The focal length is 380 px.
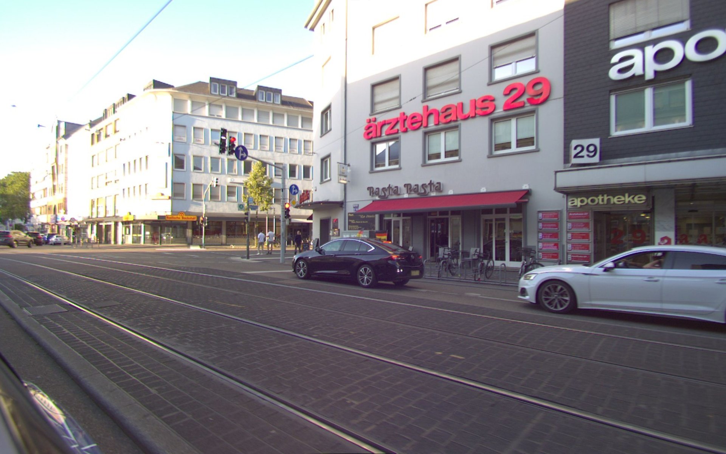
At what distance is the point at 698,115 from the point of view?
11.8 m

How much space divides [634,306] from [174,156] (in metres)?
43.3

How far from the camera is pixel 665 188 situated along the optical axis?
12.3 metres

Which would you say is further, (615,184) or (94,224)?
(94,224)

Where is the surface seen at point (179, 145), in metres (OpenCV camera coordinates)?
(-19.42, -8.55, 41.14)

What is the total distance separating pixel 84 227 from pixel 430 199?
58.3 m

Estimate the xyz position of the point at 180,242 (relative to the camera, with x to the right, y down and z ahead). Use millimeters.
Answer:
(-22486, 2101, 47818)

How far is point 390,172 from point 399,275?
1024cm

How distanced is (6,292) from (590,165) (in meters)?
17.6

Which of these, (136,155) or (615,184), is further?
(136,155)

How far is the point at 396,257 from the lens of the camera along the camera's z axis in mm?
10424

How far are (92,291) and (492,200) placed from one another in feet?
43.4

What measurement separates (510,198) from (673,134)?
17.1 feet

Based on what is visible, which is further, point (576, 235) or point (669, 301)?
point (576, 235)

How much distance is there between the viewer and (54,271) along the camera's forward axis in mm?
14217

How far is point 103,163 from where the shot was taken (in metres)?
51.6

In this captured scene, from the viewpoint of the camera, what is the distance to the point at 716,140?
11.5 meters

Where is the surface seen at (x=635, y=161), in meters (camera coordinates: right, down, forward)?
(9.39, -2.12, 12.76)

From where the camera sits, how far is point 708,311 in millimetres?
5955

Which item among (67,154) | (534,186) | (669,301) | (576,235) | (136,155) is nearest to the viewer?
(669,301)

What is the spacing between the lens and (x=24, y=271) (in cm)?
1397

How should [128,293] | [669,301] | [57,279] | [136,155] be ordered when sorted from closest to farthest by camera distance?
[669,301] < [128,293] < [57,279] < [136,155]

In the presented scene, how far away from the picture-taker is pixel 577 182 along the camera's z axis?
12.6 m
